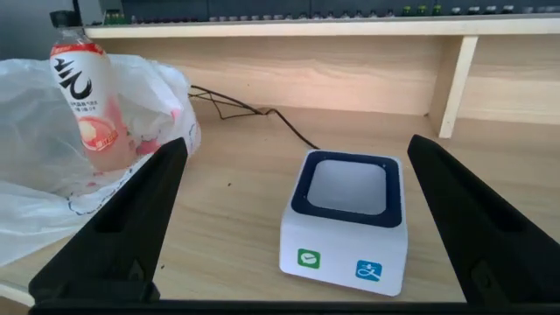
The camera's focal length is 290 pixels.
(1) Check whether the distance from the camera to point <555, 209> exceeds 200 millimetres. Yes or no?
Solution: Yes
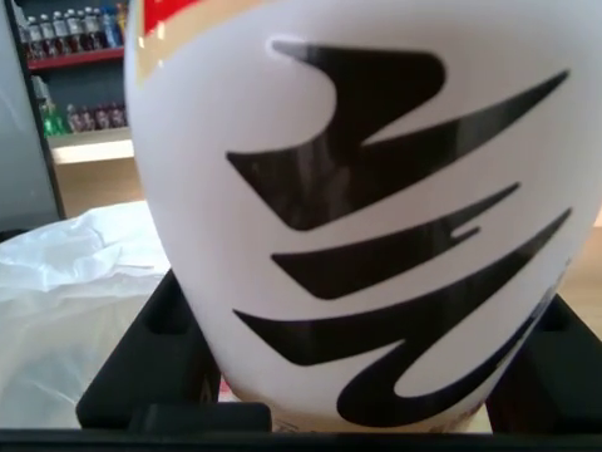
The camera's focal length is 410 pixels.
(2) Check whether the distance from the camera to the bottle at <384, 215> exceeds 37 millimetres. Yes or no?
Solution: Yes
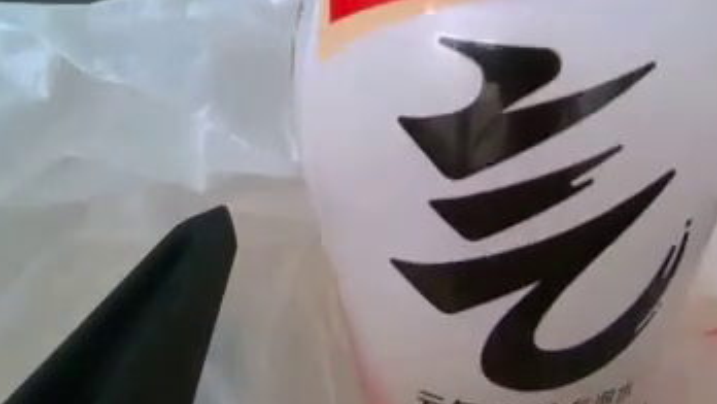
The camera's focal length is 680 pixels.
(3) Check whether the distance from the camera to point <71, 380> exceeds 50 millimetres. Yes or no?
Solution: Yes
